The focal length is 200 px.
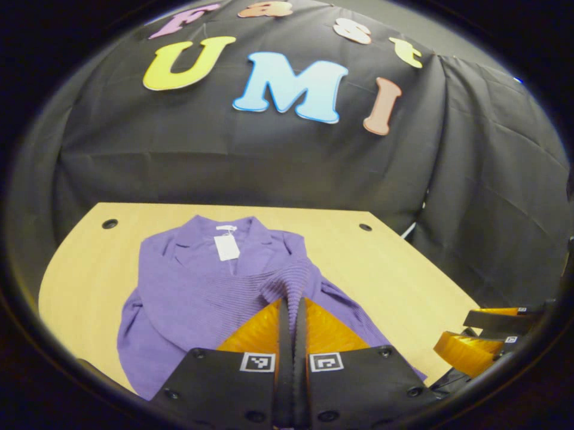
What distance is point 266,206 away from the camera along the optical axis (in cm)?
78.4

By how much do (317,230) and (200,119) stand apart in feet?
2.093

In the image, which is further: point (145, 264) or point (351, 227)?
point (351, 227)

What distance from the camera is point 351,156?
0.750m

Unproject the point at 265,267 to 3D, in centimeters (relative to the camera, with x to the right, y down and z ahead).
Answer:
(-4.9, 13.7, 42.0)

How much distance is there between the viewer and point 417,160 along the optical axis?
763 millimetres

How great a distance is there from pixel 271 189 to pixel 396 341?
0.705 m

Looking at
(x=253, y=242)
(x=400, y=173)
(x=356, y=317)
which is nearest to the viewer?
(x=356, y=317)

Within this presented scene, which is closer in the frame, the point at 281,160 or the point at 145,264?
the point at 145,264

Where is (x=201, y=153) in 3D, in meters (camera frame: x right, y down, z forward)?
(-0.320, -0.260, 0.628)

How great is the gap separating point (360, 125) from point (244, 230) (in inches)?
26.09

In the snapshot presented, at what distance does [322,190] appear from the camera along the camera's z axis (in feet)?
2.635

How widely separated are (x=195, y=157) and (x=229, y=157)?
133mm

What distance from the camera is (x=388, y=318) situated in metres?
0.329

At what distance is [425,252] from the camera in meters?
0.777

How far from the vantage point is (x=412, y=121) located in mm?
669

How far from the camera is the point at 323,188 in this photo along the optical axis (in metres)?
0.800

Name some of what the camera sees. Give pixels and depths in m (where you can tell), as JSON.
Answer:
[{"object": "purple jacket", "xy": [197, 280]}, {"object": "white tag", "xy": [225, 247], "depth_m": 0.465}, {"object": "light wooden table", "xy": [388, 274], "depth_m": 0.483}]
